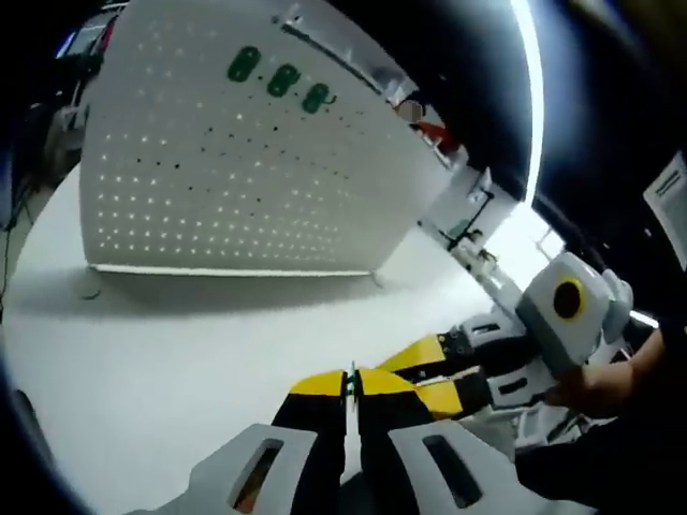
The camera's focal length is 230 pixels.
1. camera distance: the point at x=530, y=204 less than the white perforated mounting plate at pixel x=247, y=182?
Nope
2. Which is closest to the camera between the point at x=154, y=216 and the point at x=192, y=222?
The point at x=154, y=216 is nearer the lens.
3. Tell me the distance between the camera and the point at x=236, y=121. (in metres)
It's roughly 0.202 metres from the lens.
